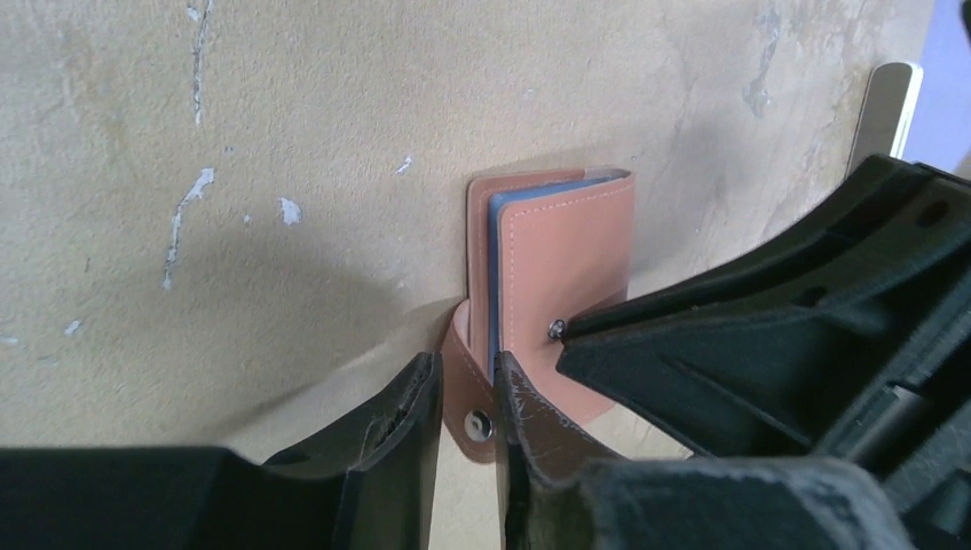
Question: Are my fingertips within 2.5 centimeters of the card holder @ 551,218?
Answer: No

